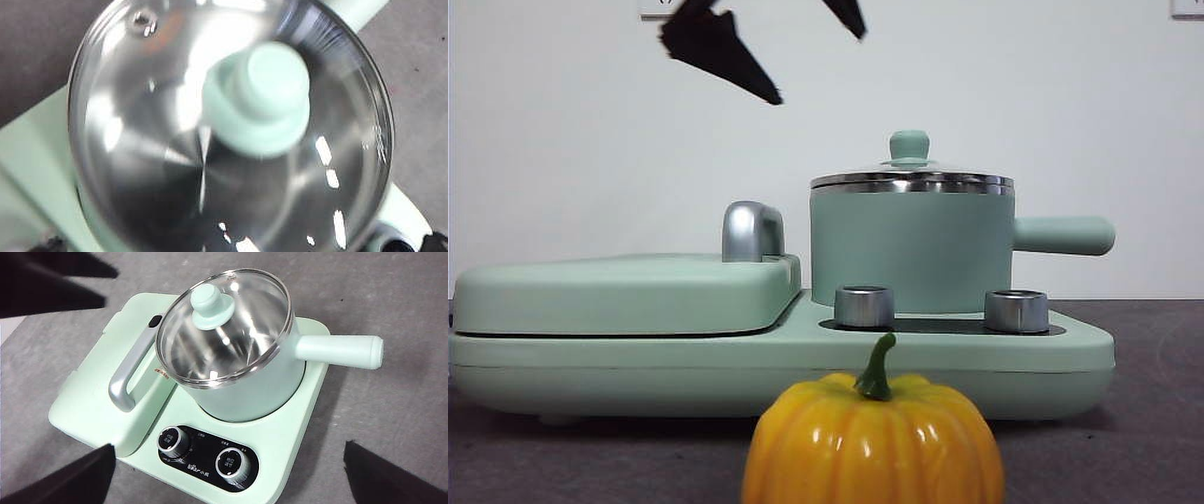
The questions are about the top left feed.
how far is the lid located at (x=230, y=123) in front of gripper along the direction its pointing Roughly 8.4 centimeters ahead of the tips.
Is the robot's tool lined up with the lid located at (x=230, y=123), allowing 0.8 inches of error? Yes
